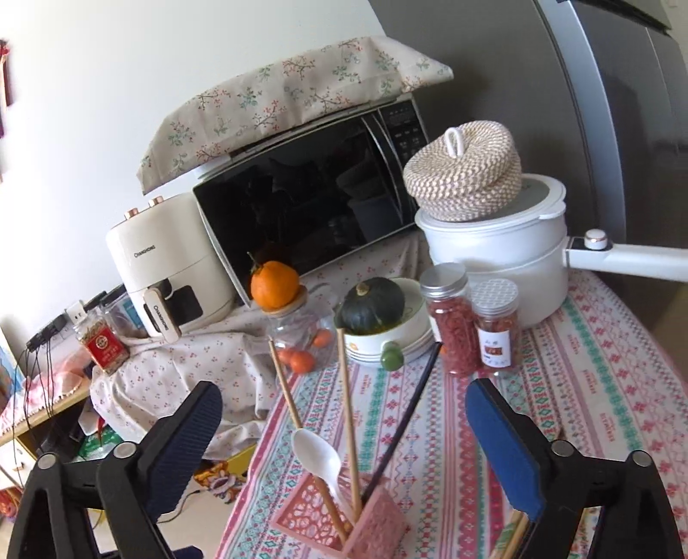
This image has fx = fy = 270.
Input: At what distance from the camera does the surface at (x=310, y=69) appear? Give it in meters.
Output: 0.46
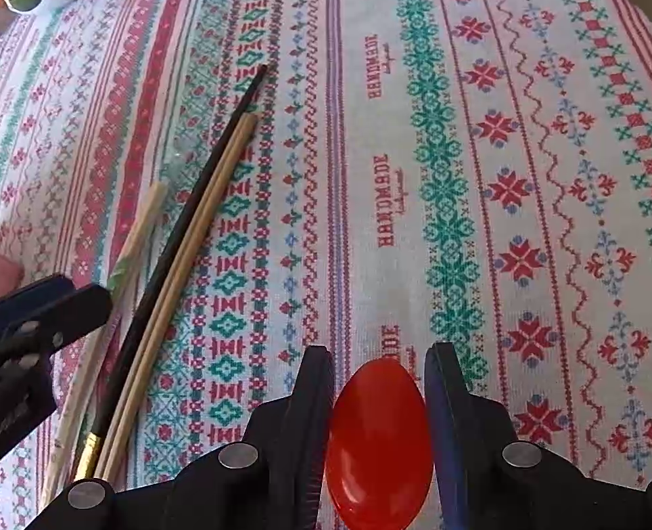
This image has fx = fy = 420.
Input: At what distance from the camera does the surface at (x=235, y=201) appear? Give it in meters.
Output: 0.22
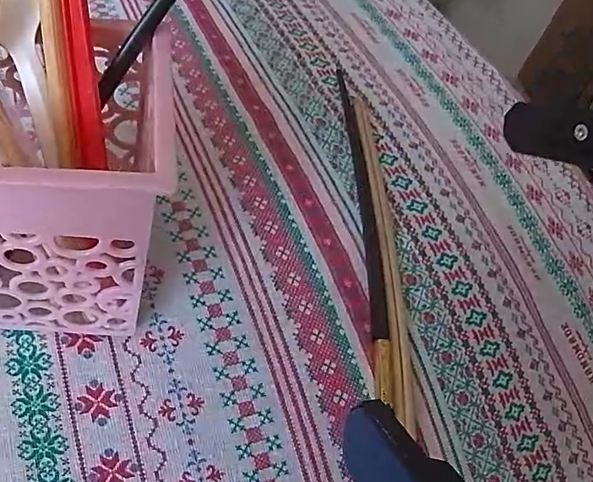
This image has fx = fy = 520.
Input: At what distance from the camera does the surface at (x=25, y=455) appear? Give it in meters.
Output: 0.16
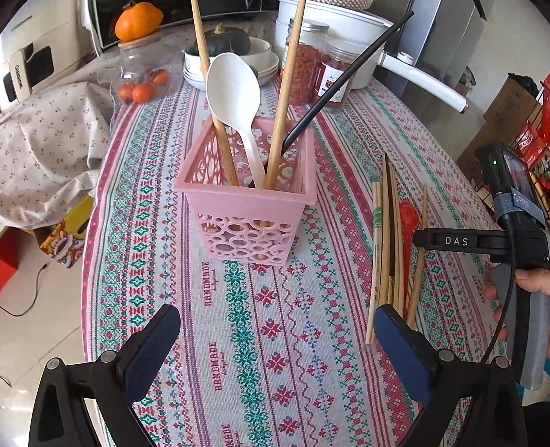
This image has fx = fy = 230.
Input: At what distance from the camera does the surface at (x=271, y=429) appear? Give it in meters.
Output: 0.13
